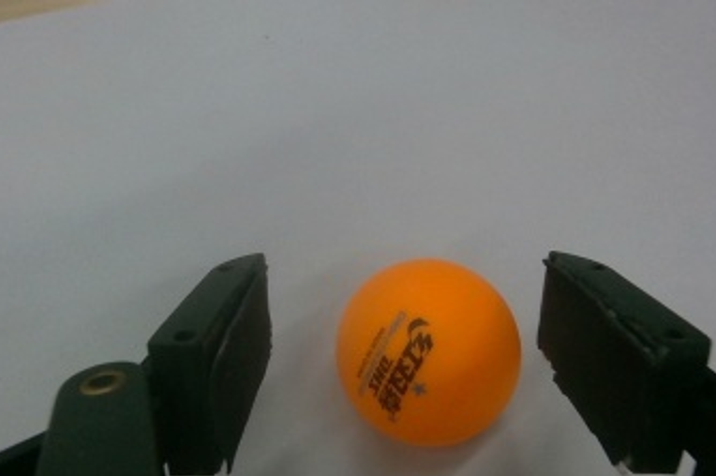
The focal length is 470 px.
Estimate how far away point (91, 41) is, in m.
0.177
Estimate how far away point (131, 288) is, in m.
0.127
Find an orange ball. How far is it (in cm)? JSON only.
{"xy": [427, 357], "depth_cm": 8.5}
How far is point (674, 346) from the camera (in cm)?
6.3
